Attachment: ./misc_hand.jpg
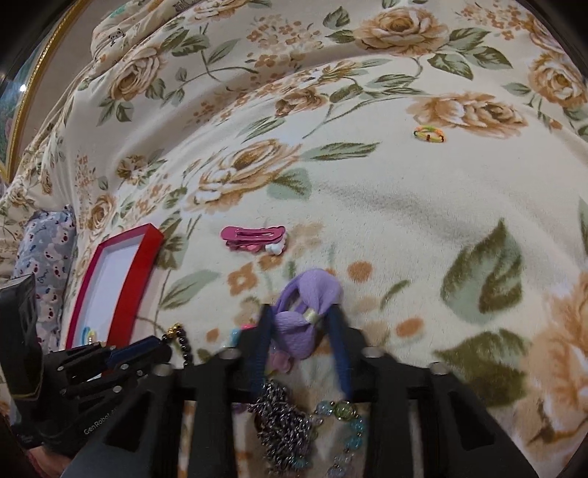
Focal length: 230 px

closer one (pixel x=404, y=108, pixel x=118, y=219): Pixel x=404, y=108.
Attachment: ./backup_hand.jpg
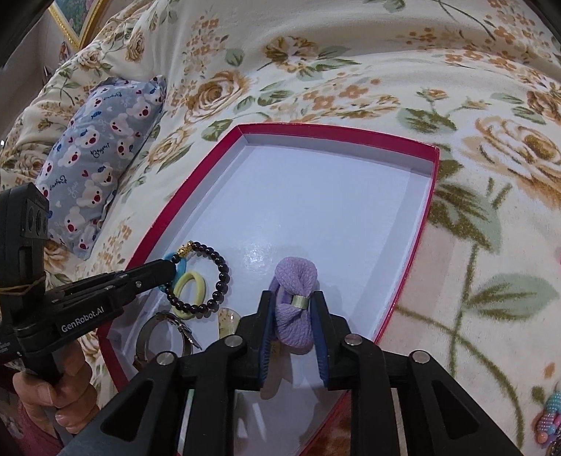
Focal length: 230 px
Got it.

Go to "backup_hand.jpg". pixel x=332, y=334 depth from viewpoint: 0.08m.
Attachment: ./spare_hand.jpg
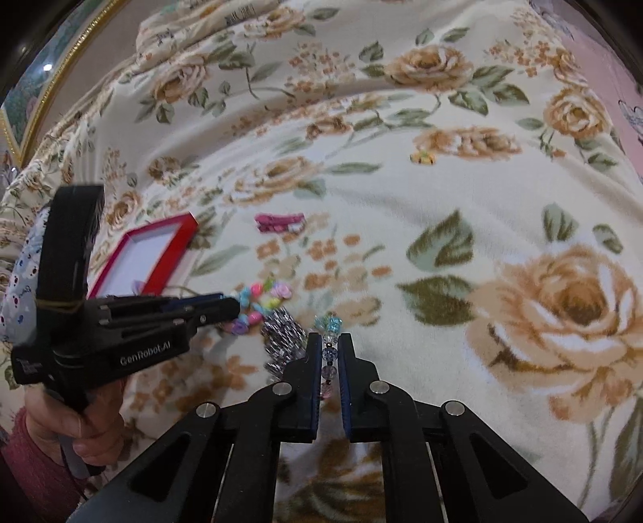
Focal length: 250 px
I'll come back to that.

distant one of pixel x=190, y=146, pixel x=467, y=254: Pixel x=190, y=146.
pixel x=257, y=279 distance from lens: 0.22m.
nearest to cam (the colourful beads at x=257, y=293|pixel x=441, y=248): Pixel x=441, y=248.
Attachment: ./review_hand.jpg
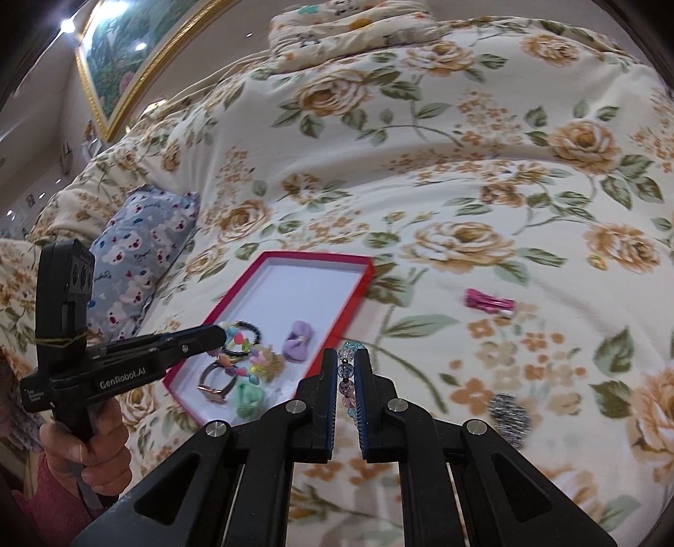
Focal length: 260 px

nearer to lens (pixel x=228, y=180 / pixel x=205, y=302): Pixel x=205, y=302.
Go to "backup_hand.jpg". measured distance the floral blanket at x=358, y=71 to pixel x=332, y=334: 0.35m.
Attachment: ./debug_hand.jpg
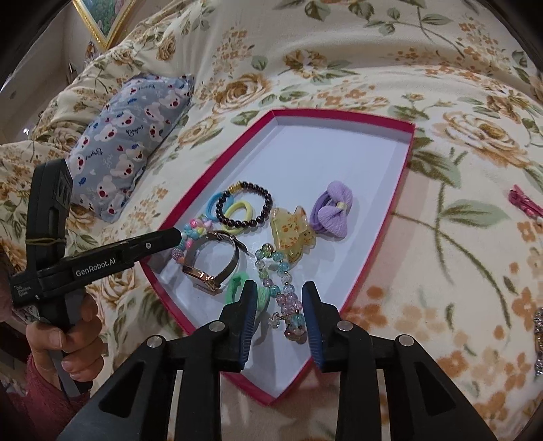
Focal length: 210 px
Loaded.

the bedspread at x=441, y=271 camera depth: 0.11m.
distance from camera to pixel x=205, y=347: 0.06m.
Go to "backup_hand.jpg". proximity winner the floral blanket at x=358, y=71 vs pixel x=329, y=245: Pixel x=329, y=245.
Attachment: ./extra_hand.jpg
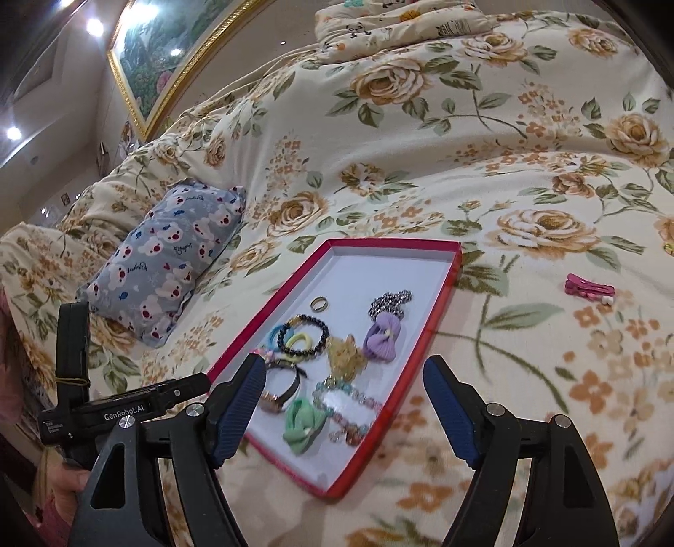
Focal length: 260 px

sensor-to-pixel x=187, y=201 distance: 0.65m.
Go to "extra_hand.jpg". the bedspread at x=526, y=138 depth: 0.35m.
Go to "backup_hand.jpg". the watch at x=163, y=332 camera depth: 0.16m.
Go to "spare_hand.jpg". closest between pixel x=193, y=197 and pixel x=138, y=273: Pixel x=138, y=273.
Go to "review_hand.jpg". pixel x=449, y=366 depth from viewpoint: 0.22m.
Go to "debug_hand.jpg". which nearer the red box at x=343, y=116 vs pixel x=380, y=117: Pixel x=380, y=117.
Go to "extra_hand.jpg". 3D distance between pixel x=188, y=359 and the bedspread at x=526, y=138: 0.77m.
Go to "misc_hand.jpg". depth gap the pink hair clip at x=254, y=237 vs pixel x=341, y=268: 0.04m.
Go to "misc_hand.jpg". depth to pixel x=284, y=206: 0.18m.
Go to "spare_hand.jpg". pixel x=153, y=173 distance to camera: 0.50m.
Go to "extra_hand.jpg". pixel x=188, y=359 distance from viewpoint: 0.41m.
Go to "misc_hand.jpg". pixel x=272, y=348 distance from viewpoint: 0.12m.
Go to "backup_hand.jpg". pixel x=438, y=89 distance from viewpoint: 0.19m.
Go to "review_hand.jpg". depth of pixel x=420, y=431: 0.06m.
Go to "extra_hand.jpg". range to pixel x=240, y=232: 0.73m.
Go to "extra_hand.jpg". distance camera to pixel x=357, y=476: 0.15m.
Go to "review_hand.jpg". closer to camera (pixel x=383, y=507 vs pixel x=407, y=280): Pixel x=383, y=507.
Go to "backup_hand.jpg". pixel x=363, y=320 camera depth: 0.11m.
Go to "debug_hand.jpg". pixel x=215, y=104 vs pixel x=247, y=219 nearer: Pixel x=247, y=219.
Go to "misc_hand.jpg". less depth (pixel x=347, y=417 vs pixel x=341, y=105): Pixel x=347, y=417.
